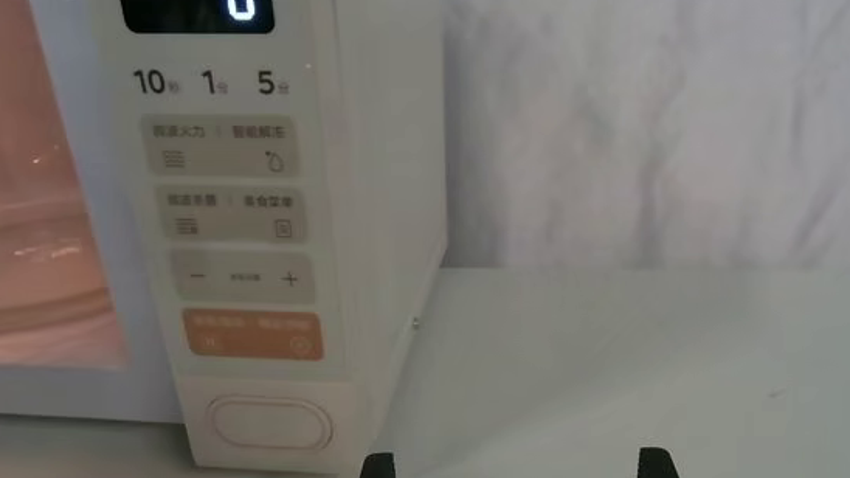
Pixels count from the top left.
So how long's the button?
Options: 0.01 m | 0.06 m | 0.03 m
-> 0.06 m
